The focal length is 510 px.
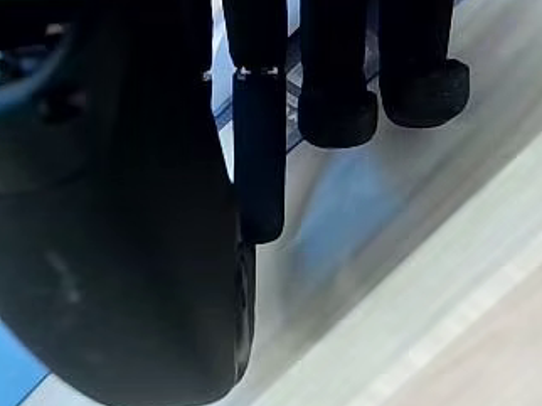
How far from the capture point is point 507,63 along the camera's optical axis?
0.354ft

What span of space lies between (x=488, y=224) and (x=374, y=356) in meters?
0.035

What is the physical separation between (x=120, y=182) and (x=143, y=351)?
28 millimetres

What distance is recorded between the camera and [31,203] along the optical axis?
0.177 ft

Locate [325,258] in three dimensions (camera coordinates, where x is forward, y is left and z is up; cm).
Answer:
(12.2, -1.3, -1.3)

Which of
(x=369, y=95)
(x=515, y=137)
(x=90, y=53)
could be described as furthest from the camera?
(x=369, y=95)

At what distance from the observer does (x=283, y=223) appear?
13.4 cm

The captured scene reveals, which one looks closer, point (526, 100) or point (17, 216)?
point (17, 216)

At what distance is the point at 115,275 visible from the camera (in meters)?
0.063

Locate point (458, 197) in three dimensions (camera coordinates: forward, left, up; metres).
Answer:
(0.095, -0.036, 0.001)

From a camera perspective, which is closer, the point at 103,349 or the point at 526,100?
the point at 103,349

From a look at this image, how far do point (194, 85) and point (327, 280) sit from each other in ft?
0.208

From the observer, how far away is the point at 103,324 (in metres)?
0.068

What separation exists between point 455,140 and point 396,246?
0.087 feet

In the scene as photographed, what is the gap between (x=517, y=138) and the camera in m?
0.091

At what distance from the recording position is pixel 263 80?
0.133 m

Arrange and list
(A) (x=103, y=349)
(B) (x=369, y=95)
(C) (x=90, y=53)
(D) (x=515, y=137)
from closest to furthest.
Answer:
1. (C) (x=90, y=53)
2. (A) (x=103, y=349)
3. (D) (x=515, y=137)
4. (B) (x=369, y=95)

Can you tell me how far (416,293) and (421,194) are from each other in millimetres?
20

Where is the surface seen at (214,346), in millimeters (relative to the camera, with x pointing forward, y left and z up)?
(79, 8, -21)

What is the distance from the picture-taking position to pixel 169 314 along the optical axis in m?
0.071

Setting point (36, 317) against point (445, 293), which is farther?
point (445, 293)

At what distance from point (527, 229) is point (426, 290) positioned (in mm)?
23

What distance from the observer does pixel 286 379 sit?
0.353 feet
